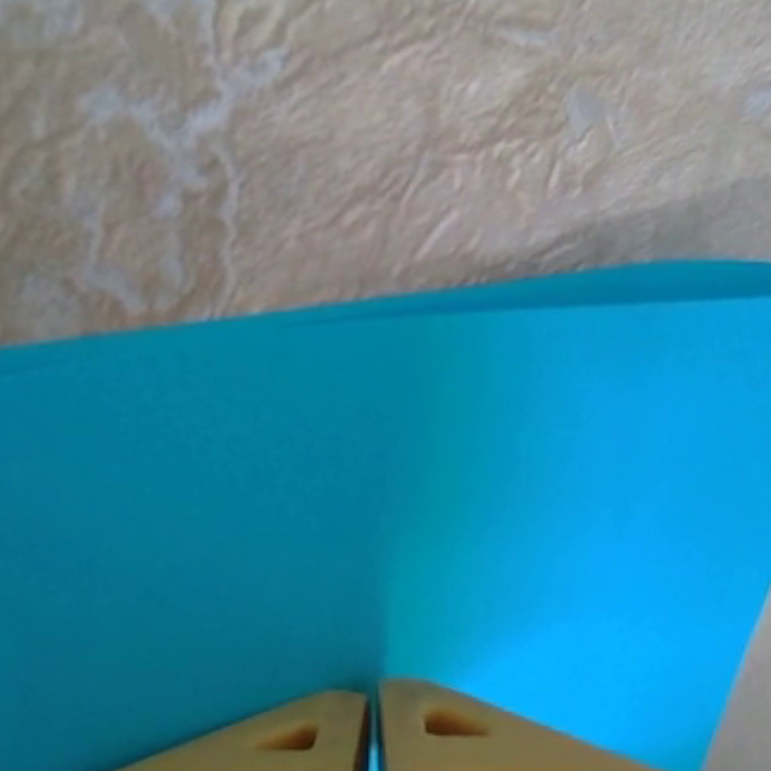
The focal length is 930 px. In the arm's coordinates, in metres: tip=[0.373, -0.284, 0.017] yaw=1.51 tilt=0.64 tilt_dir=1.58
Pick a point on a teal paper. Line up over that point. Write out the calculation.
Teal paper: pixel (519, 493)
Going straight down, the gripper lands at: (362, 720)
Error right in the picture ≈ 0.016 m
Error up in the picture ≈ 0.023 m
Picture right, in the arm's axes = (cos(yaw), sin(yaw)) = (cos(1.51), sin(1.51)) = (0.061, 0.998)
Picture up, in the arm's axes = (-sin(yaw), cos(yaw)) = (-0.998, 0.061)
Move = error right * picture right + error up * picture up = 0.016 * (0.061, 0.998) + 0.023 * (-0.998, 0.061) = (-0.022, 0.017) m
Goal = tip + move = (0.373, -0.284) + (-0.022, 0.017) = (0.351, -0.267) m
Length of the move = sqrt((-0.022)^2 + 0.017^2) = 0.028 m
Lined up before the move (within 0.02 m)? 0.028 >= 0.02, so no
